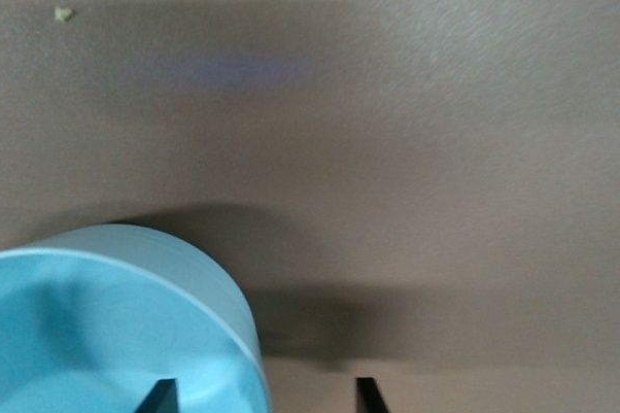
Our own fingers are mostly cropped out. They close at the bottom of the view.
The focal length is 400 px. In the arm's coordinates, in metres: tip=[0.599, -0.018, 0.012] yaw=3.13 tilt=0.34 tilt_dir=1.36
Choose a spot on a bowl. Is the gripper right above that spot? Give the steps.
Bowl: pixel (96, 341)
Going straight down, the gripper lands at: (266, 393)
Error right in the image ~ -0.080 m
Error up in the image ~ 0.010 m
Image right, in the arm's axes = (cos(yaw), sin(yaw)) = (cos(3.13), sin(3.13)) = (-1.000, 0.012)
Image up, in the arm's axes = (-sin(yaw), cos(yaw)) = (-0.012, -1.000)
Move = error right * image right + error up * image up = -0.080 * (-1.000, 0.012) + 0.010 * (-0.012, -1.000) = (0.080, -0.011) m
New position = tip + move = (0.599, -0.018) + (0.080, -0.011) = (0.679, -0.029) m
Distance to move = sqrt(0.080**2 + (-0.011)**2) = 0.081 m
Lined up (within 0.02 m)? 0.081 >= 0.02, so no
